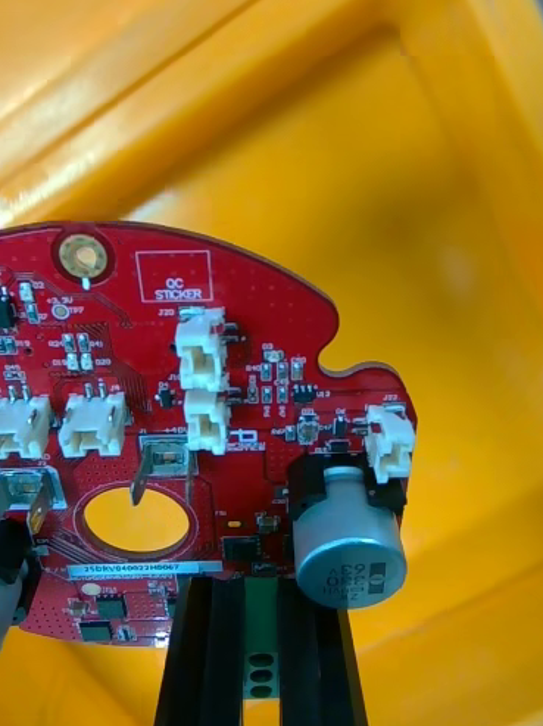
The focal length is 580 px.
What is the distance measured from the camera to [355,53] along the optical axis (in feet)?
0.712

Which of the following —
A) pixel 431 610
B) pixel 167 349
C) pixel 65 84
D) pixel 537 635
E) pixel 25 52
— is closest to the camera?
pixel 167 349

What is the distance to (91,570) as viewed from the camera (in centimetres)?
10.4

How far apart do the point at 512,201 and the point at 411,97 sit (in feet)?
0.188

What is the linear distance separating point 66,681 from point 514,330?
287 mm

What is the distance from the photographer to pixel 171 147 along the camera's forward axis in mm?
200

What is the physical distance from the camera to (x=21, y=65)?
0.220m

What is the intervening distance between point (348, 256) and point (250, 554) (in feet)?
0.553

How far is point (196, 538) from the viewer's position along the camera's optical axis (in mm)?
102

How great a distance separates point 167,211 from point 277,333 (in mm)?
173

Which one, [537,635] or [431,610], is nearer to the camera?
[537,635]

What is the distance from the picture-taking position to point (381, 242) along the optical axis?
0.245 metres

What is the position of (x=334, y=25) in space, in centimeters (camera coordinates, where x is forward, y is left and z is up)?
(17.5, -2.0, 10.6)

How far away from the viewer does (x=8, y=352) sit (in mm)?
84

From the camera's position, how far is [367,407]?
90 mm

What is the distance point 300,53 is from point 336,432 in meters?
0.143

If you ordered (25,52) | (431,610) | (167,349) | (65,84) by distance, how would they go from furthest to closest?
(431,610) > (25,52) > (65,84) > (167,349)

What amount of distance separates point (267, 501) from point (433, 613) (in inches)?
10.17

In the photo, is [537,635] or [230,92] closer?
[230,92]

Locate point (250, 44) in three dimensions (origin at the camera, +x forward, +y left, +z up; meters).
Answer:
(0.162, 0.006, 0.092)

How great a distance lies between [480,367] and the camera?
26.6cm

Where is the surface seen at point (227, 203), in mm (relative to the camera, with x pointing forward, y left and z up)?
(239, 19, 67)

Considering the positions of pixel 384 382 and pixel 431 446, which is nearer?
pixel 384 382
